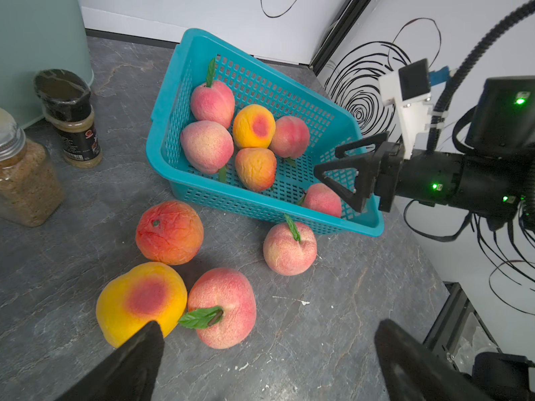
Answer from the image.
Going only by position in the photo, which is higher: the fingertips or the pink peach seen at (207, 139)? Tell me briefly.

In the photo, the pink peach seen at (207, 139) appears higher than the fingertips.

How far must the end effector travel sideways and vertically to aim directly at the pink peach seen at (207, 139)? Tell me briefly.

Just 8.3 centimetres to the left and 2.2 centimetres up.

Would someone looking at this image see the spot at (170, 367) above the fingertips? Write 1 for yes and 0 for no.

0.

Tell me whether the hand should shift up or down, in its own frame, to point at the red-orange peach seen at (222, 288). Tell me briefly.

Move down.

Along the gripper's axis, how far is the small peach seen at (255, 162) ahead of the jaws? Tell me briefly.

About 27.0 centimetres.

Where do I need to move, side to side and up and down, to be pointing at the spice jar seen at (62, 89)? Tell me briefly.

Adjust 18.9 centimetres to the left and 8.2 centimetres up.

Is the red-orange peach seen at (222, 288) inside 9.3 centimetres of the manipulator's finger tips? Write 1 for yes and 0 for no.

0

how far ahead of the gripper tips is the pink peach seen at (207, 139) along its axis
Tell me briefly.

About 24.6 centimetres, forward only.

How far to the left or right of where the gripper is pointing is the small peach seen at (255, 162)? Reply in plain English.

1.9 centimetres to the left to line up with the small peach seen at (255, 162).

